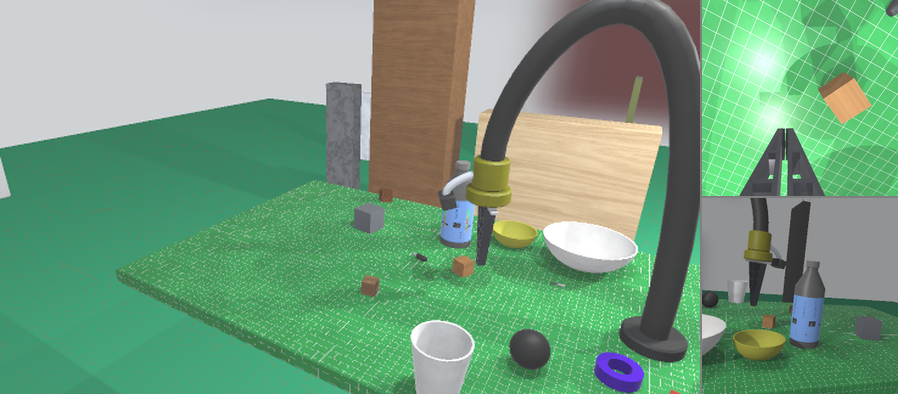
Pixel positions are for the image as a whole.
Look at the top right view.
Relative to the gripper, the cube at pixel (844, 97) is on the right.
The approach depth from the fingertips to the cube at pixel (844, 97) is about 0.8 inches.
